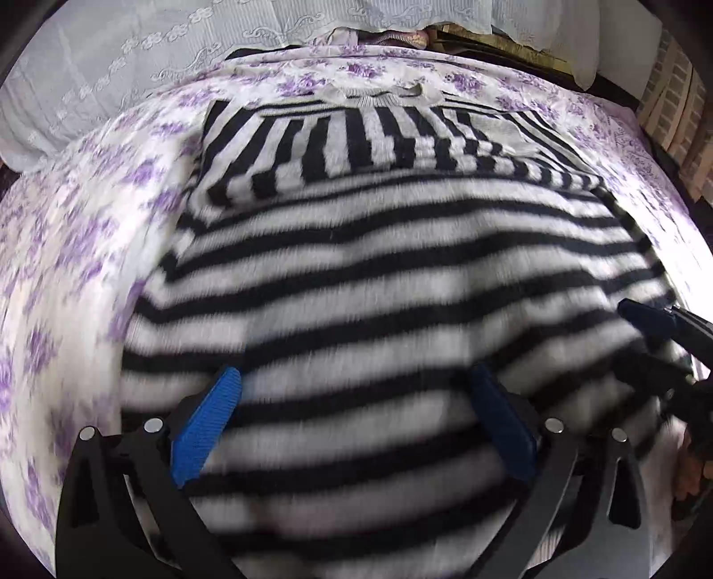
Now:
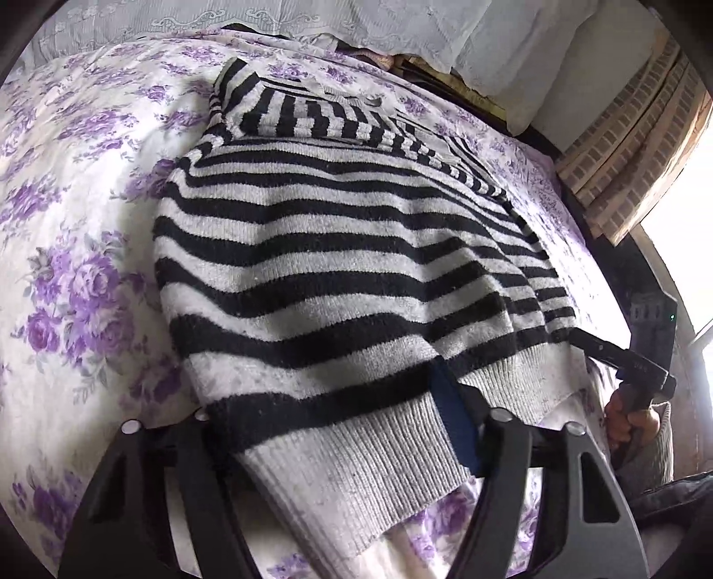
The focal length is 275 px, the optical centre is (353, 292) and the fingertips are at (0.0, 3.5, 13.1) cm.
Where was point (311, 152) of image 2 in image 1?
[303, 221]
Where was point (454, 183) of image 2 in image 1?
[537, 194]
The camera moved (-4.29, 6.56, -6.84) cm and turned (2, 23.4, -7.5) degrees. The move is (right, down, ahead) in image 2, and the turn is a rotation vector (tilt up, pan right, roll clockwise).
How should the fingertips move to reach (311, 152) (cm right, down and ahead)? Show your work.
In image 1: (303, 221)
Lens distortion: noticeable, but triangulation still works here
Corrected for the turn = (303, 221) rotated by (-2, -23.4, 7.5) degrees = (183, 205)
Parallax in x = 183 - 311 = -128 px
Pixels from centre = 183 - 353 = -170 px
Depth = (focal length * move right - pixels from centre * move ahead) / parallax = (275 * (-4.29) - (-170) * (-6.84)) / (-128) = (-1179.75 - 1162.8) / (-128) = -2342.55 / (-128) = 18.3 cm
Right of the camera ≈ -3.1 cm
Down from the camera ≈ -10.3 cm
From the fingertips = (right, down, depth) - fingertips = (-3.1, -10.3, 18.3) - (0.0, 3.5, 13.1) = (-3.1, -13.8, 5.2) cm
Between the fingers? no
